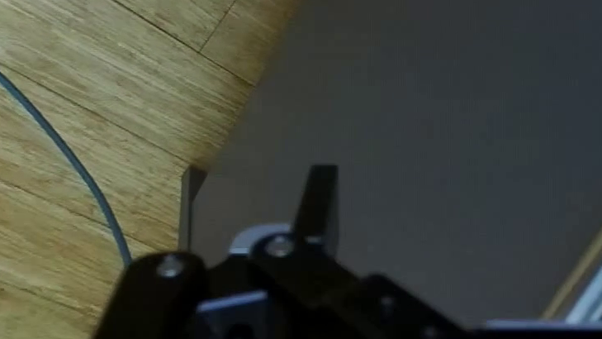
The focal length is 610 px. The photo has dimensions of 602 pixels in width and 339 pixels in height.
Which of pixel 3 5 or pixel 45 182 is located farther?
pixel 45 182

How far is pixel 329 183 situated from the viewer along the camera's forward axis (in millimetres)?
144

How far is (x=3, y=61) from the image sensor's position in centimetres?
77.0

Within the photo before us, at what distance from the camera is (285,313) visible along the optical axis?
11.3cm

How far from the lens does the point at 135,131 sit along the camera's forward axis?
0.83m

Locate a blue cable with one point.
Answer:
(50, 126)

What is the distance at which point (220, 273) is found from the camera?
0.391ft

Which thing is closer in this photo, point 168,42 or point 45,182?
point 168,42

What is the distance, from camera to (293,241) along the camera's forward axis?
119 mm

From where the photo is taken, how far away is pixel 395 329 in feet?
0.29

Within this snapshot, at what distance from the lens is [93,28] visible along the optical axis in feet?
2.51

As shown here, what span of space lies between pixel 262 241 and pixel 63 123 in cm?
75.6

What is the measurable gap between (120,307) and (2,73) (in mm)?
760

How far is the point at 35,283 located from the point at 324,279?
0.90 meters

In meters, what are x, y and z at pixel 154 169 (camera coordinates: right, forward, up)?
(-0.195, 0.859, 0.001)

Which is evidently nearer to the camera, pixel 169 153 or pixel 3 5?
pixel 3 5

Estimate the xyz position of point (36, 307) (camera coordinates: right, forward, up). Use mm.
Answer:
(-364, 928, -190)

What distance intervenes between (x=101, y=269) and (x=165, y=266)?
85.4 cm
